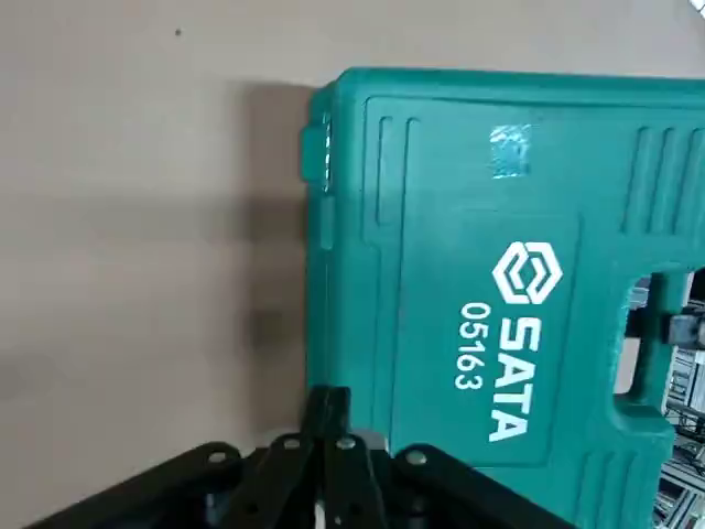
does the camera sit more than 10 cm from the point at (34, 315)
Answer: yes
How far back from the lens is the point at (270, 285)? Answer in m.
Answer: 0.323 m
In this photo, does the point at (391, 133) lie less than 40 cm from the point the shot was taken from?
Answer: yes
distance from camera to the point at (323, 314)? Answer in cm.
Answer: 28.9 cm
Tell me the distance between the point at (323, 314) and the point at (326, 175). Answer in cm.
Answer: 10.8 cm
